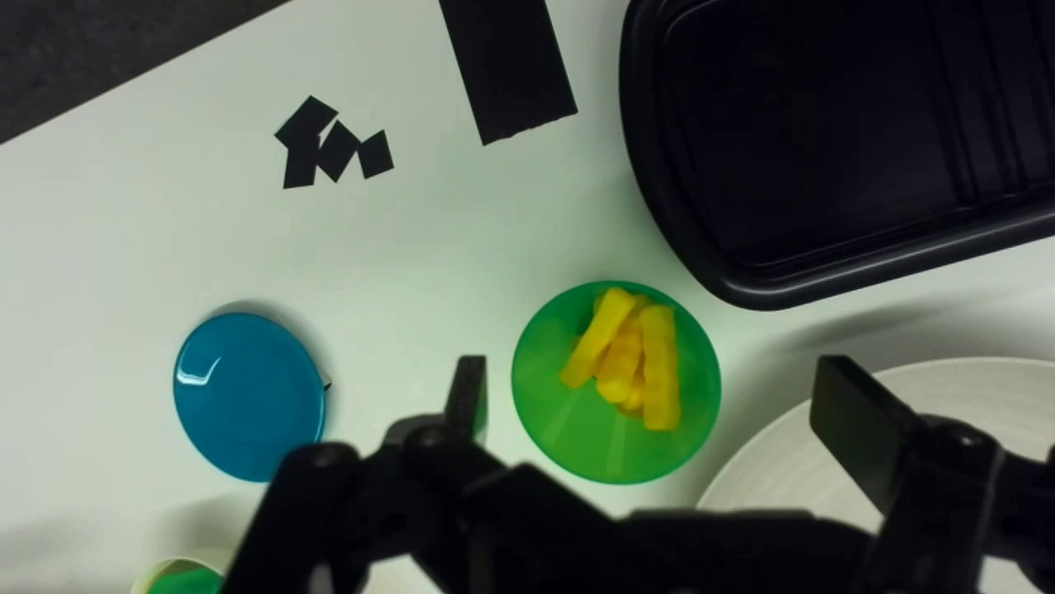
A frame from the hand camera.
Pick the farther one: the pale plate at x=972, y=396 or the blue disc at x=246, y=396.
Answer: blue disc
Let me know the depth of the green cup at x=556, y=412. Report lengths in mm. Leave out the unit.
Answer: 250
how wide the green cup at x=556, y=412 is (mm)? Leave out the unit.
Answer: 82
